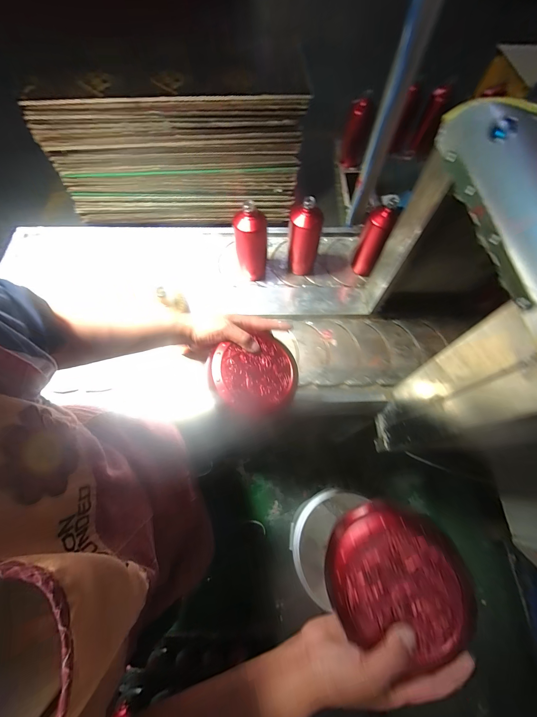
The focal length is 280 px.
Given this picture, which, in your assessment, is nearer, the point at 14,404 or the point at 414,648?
the point at 14,404

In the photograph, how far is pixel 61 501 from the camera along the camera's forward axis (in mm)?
209

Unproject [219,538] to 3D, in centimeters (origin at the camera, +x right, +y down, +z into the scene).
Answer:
(-19.4, 71.8, 113.8)

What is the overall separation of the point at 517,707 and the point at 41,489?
1.545 meters

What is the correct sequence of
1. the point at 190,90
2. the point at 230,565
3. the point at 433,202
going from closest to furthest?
the point at 433,202, the point at 230,565, the point at 190,90

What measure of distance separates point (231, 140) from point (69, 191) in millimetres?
883

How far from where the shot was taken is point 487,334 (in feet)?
1.190

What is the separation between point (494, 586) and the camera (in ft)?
3.479

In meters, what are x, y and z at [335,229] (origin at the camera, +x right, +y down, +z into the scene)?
(0.206, -0.400, 0.881)

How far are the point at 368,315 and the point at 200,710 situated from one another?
73.1cm

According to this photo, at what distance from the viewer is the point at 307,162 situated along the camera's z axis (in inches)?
73.22

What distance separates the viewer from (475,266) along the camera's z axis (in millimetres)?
617

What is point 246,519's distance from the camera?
116.5cm

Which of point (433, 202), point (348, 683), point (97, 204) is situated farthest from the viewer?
point (97, 204)

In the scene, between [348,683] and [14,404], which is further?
[348,683]

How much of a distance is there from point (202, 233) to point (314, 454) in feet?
3.067

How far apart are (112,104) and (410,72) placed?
44.75 inches

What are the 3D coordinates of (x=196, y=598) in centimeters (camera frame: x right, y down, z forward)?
(-26.3, 87.3, 103.6)

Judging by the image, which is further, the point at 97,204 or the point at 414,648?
the point at 97,204

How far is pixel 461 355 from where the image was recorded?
0.408 meters

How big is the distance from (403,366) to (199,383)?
0.500 meters

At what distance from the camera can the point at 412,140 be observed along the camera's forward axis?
3.313 ft

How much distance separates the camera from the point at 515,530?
624mm
